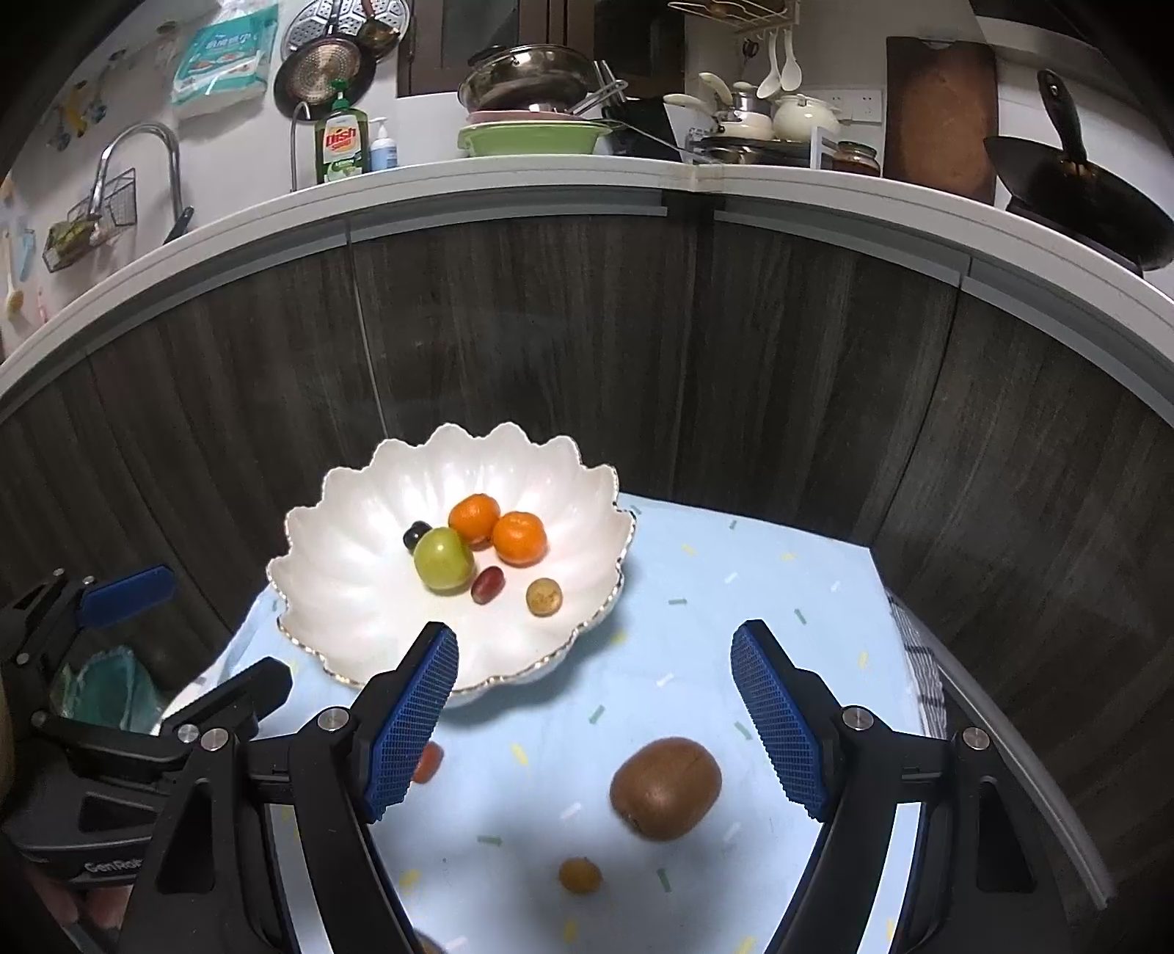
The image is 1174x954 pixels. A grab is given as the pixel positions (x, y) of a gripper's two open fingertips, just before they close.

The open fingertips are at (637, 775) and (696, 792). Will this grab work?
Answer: No

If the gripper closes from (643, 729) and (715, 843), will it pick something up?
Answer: Yes

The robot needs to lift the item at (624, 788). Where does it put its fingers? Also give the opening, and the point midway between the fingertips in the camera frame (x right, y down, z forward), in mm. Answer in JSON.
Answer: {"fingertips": [[602, 764], [726, 816]], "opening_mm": 80, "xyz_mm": [40, 162, 218]}

